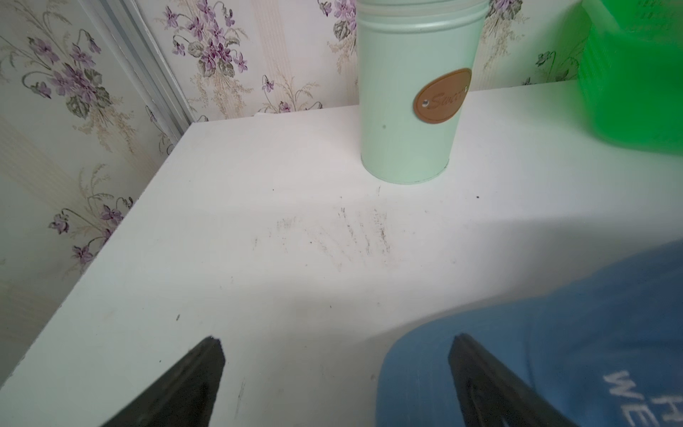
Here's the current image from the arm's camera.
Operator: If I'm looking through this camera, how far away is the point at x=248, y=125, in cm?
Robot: Its depth is about 39.6cm.
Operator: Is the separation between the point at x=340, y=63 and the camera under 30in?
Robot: yes
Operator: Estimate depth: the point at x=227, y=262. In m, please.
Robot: Close to 0.227m.
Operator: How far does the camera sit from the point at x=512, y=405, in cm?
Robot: The depth is 6.3cm.
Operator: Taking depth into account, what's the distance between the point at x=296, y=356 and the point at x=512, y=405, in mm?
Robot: I'd say 136mm.
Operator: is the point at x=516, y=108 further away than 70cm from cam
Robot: no
